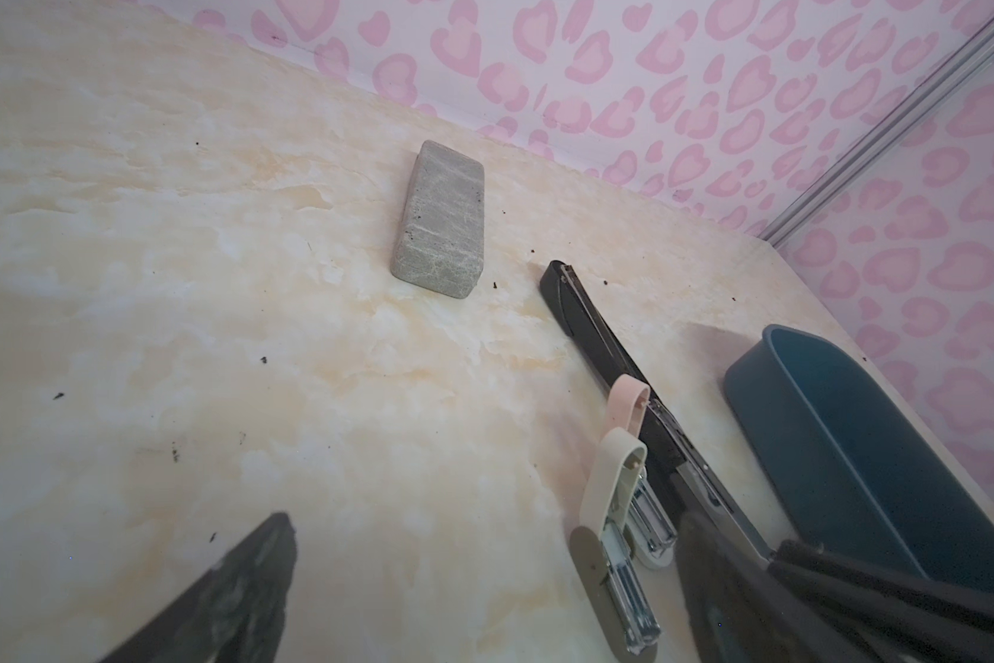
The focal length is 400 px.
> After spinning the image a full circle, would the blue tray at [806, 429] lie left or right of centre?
right
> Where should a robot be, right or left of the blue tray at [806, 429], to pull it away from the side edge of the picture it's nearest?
left
